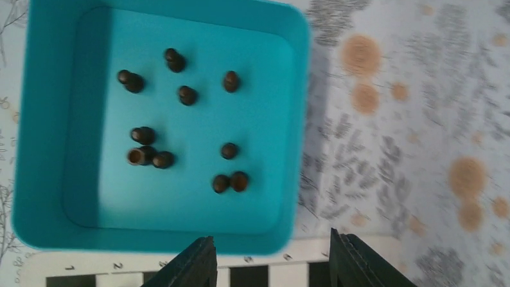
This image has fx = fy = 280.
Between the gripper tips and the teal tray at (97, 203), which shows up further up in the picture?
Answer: The teal tray at (97, 203)
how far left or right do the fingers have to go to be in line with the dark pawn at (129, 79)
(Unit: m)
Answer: Left by 0.116 m
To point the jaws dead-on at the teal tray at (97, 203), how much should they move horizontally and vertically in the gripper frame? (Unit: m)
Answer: Left by 0.152 m, then down by 0.064 m
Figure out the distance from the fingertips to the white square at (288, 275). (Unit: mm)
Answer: 182 mm
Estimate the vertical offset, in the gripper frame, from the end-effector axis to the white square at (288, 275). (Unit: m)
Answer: Down by 0.143 m
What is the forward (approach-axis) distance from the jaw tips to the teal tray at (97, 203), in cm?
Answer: 11.2 cm
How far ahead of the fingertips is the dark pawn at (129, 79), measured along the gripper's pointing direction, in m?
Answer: 0.138 m
